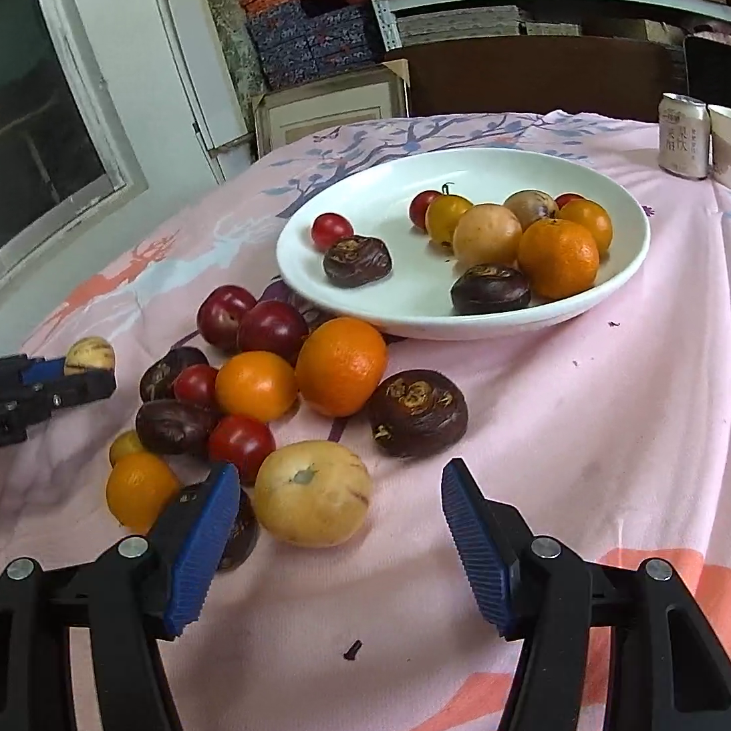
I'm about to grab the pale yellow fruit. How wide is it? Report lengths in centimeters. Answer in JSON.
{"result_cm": 4.2}
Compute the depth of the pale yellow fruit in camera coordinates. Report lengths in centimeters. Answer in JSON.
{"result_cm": 13.3}
